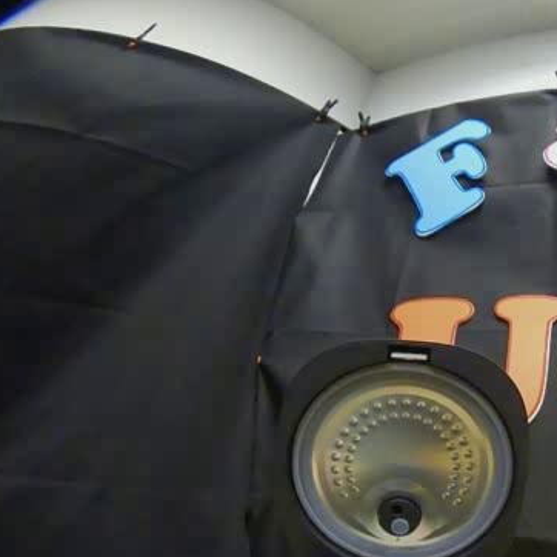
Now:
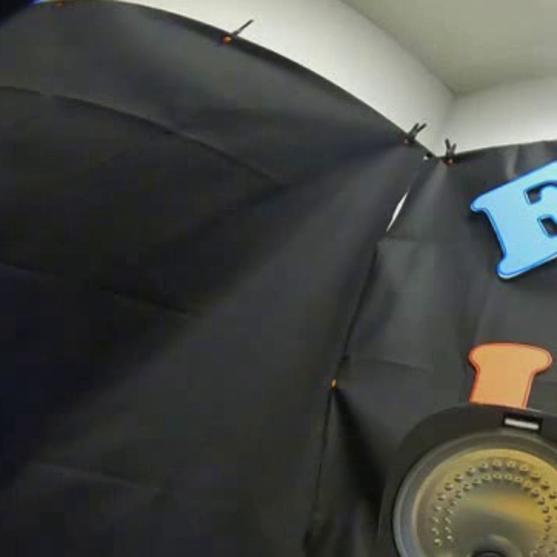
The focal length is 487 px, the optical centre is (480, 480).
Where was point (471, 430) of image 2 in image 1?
[357, 368]
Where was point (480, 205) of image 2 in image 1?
[395, 169]
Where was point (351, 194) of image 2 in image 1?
[265, 174]
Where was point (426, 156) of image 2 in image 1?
[340, 130]
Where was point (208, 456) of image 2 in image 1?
[140, 445]
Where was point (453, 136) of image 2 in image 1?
[367, 109]
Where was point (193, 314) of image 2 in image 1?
[112, 307]
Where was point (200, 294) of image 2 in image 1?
[118, 286]
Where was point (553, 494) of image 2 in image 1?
[457, 429]
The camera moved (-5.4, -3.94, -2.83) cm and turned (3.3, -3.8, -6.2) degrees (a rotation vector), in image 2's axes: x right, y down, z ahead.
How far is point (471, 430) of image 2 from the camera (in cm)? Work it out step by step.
Same point in image 1: (357, 368)
Lens distortion: too large to triangulate
Estimated depth ~ 40.5 cm
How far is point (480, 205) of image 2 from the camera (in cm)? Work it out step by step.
Same point in image 1: (395, 169)
Lens distortion: too large to triangulate
Estimated depth ~ 100.2 cm
